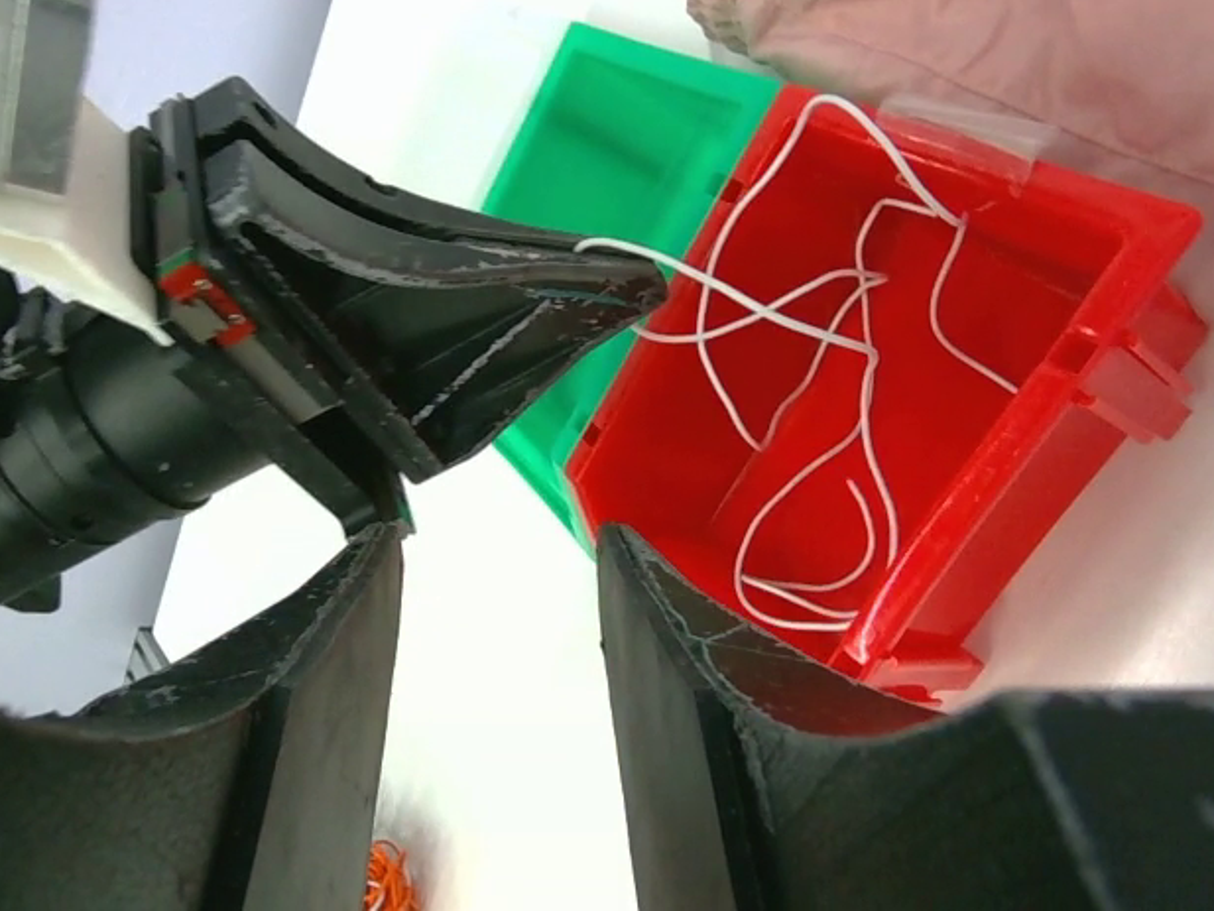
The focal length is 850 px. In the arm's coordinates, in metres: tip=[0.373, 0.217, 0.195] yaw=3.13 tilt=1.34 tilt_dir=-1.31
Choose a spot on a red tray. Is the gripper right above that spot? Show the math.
Red tray: pixel (1008, 453)
Going straight down, the gripper lands at: (942, 620)
Gap right in the picture ~ 0.051 m
Gap up in the picture ~ 0.027 m
Picture right, in the arm's axes = (cos(yaw), sin(yaw)) = (cos(3.13), sin(3.13)) = (-1.000, 0.012)
Picture up, in the arm's axes = (-sin(yaw), cos(yaw)) = (-0.012, -1.000)
Move = gap right * picture right + gap up * picture up = 0.051 * (-1.000, 0.012) + 0.027 * (-0.012, -1.000) = (-0.051, -0.026) m
Goal = tip + move = (0.373, 0.217) + (-0.051, -0.026) = (0.322, 0.191) m
Length of the move = sqrt((-0.051)**2 + (-0.026)**2) = 0.057 m
Lined up (within 0.02 m)? 0.057 >= 0.02, so no
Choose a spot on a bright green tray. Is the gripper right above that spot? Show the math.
Bright green tray: pixel (644, 115)
Going straight down, the gripper lands at: (942, 620)
Gap right in the picture ~ -0.074 m
Gap up in the picture ~ 0.219 m
Picture right, in the arm's axes = (cos(yaw), sin(yaw)) = (cos(3.13), sin(3.13)) = (-1.000, 0.012)
Picture up, in the arm's axes = (-sin(yaw), cos(yaw)) = (-0.012, -1.000)
Move = gap right * picture right + gap up * picture up = -0.074 * (-1.000, 0.012) + 0.219 * (-0.012, -1.000) = (0.071, -0.220) m
Goal = tip + move = (0.373, 0.217) + (0.071, -0.220) = (0.444, -0.003) m
Length of the move = sqrt(0.071**2 + (-0.220)**2) = 0.231 m
Lined up (within 0.02 m)? 0.231 >= 0.02, so no
